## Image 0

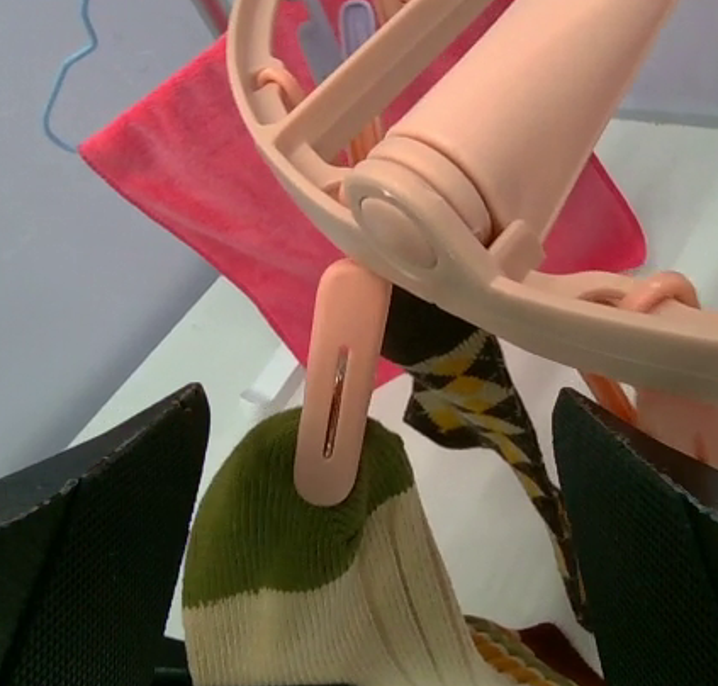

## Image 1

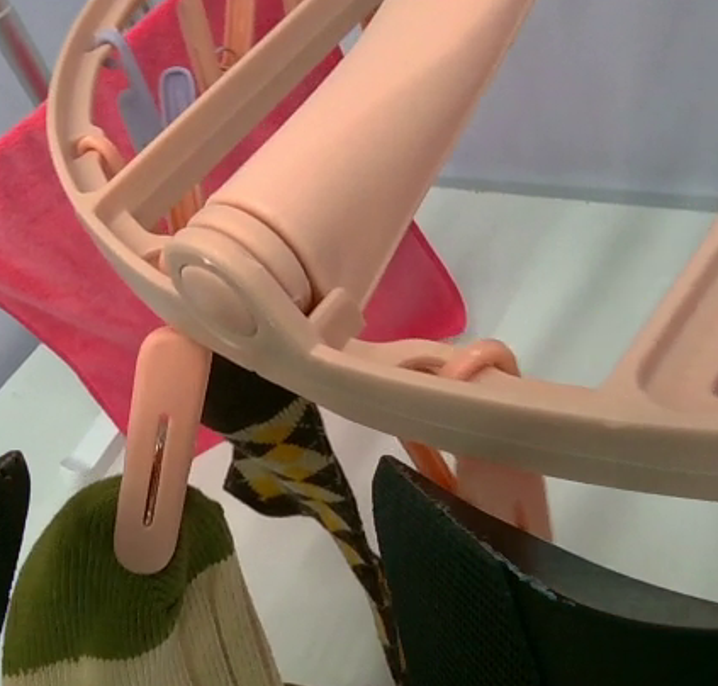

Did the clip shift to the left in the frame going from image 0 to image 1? yes
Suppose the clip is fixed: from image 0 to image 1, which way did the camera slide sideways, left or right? right
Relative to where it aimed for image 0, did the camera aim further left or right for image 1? right
